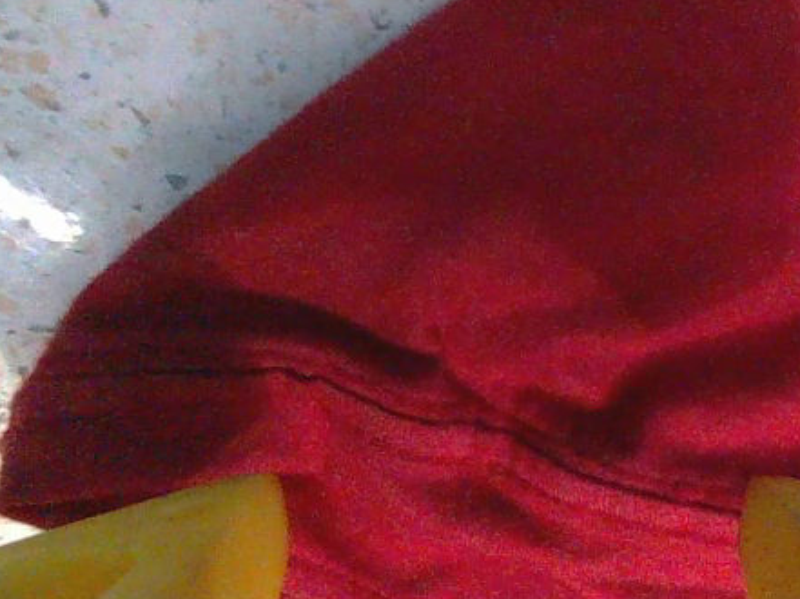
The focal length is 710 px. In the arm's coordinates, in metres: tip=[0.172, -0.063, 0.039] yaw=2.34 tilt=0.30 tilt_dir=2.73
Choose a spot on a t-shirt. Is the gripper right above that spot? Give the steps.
T-shirt: at (646, 184)
Where the gripper would land: (471, 417)
Offset right in the image ≈ 0.028 m
Offset up in the image ≈ 0.037 m
Image right, in the arm's axes = (cos(yaw), sin(yaw)) = (cos(2.34), sin(2.34)) = (-0.696, 0.718)
Image up, in the arm's axes = (-sin(yaw), cos(yaw)) = (-0.718, -0.696)
Move = offset right × image right + offset up × image up = 0.028 × (-0.696, 0.718) + 0.037 × (-0.718, -0.696) = (-0.046, -0.006) m
New position = tip + move = (0.172, -0.063) + (-0.046, -0.006) = (0.126, -0.069) m
Length of the move = √((-0.046)² + (-0.006)²) = 0.046 m
Lined up (within 0.02 m)? 0.046 ≥ 0.02, so no
